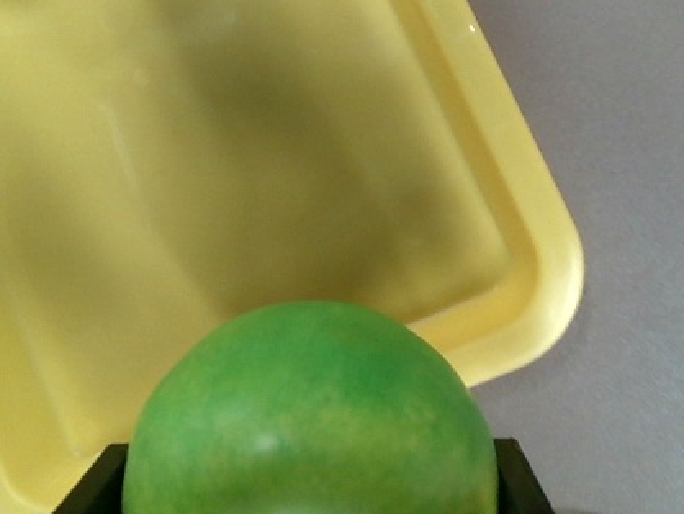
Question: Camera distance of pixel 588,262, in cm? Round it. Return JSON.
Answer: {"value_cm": 23}

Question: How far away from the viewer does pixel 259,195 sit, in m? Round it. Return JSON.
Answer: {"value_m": 0.26}

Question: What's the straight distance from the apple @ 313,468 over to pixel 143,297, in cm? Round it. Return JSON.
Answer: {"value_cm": 19}

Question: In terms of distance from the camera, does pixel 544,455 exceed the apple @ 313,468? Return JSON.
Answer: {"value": true}

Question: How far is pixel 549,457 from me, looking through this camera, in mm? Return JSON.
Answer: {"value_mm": 240}

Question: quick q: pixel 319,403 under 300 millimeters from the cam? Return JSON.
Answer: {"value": true}

